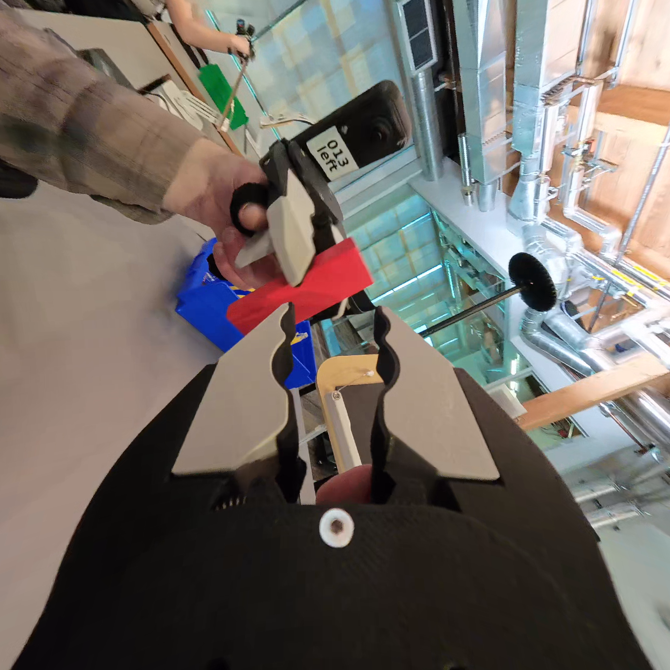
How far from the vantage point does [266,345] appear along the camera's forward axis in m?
0.10

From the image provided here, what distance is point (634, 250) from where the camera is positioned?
2.75 metres

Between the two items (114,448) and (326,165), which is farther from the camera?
(114,448)

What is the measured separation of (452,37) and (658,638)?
648.6cm

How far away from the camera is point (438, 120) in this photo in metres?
4.38

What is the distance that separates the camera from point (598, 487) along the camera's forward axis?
3150mm

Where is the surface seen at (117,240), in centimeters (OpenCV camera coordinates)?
(-31.0, -13.5, 40.1)

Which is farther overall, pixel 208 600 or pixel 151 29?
pixel 151 29

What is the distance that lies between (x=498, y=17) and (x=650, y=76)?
48.75 inches

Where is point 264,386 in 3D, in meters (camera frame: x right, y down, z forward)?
(-0.021, 0.016, 0.084)

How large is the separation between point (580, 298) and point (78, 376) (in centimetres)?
482.6

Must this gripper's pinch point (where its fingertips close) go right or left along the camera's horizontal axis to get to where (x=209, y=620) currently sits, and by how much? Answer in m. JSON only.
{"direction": "left", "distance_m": 0.018}

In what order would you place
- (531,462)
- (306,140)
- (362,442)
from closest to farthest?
(531,462) → (306,140) → (362,442)

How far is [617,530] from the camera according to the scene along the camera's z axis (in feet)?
9.98

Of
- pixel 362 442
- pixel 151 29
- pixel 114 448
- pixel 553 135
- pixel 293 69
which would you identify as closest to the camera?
pixel 114 448

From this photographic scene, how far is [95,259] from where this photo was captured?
1.153ft

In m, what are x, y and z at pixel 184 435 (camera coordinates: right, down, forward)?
(-0.037, 0.025, 0.070)

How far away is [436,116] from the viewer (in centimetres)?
404.9

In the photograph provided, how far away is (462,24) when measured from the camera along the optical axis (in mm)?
2479

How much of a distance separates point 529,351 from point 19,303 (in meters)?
4.62

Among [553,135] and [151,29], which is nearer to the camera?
[151,29]

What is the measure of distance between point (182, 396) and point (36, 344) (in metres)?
0.28

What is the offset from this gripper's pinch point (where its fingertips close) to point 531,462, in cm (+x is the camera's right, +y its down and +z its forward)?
(4.5, 4.4, -8.8)

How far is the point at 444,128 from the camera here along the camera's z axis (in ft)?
14.70

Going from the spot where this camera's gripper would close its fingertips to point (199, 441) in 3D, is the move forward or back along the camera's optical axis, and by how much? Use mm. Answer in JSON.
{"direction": "back", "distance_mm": 84}

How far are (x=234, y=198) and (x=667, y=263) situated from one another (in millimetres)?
3922

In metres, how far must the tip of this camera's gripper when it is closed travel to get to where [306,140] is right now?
0.17
